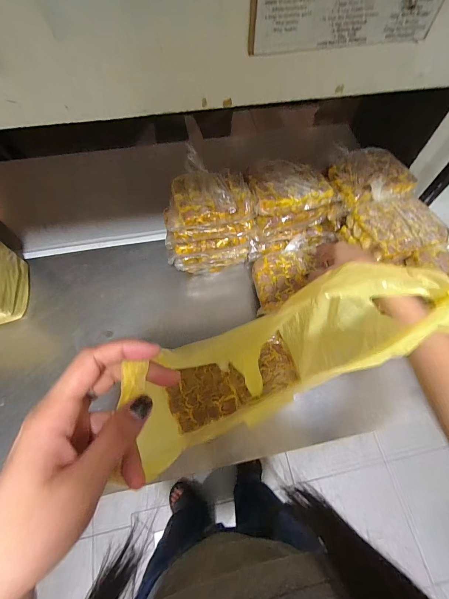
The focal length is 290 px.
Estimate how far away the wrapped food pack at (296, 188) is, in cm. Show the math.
Endpoints: (249, 188), (333, 188)
True span: about 15.6 cm
Span in pixels = 333 - 249 = 84 px
Depth = focal length * true span / span in pixels = 290 * 15.6 / 84 = 53.9 cm
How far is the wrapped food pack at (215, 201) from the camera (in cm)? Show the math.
Endpoints: (165, 213), (253, 205)
True span: about 16.3 cm
Span in pixels = sqrt((253 - 165)^2 + (213 - 205)^2) = 88 px
Depth = focal length * true span / span in pixels = 290 * 16.3 / 88 = 53.7 cm
